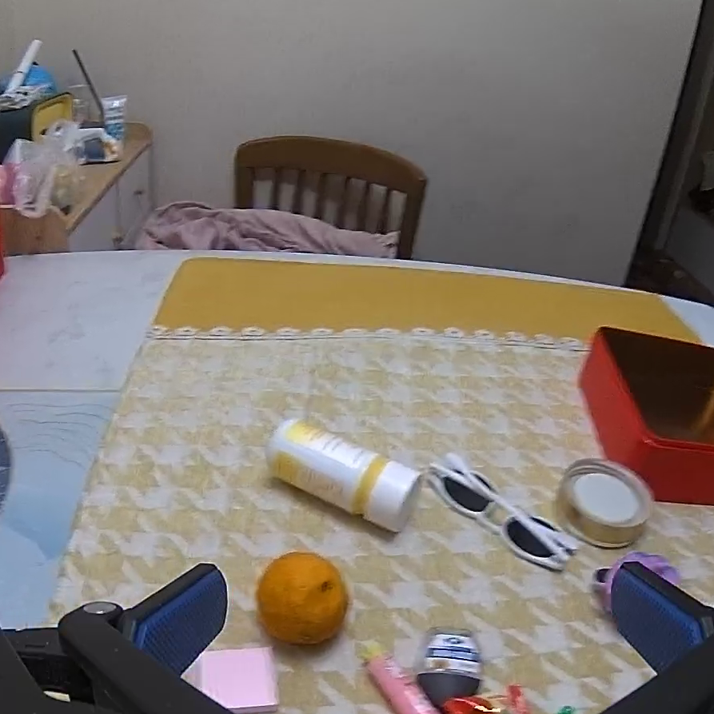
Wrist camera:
If the photo were mistakenly rotated 180 degrees and then flipped left-to-right, which side of centre would the pink card at (236, 678) be on, right or left? Answer: Left
For the pink card at (236, 678) to come late in a sideways sweep across the picture, which side should the sweep start on, right or left? Answer: Right
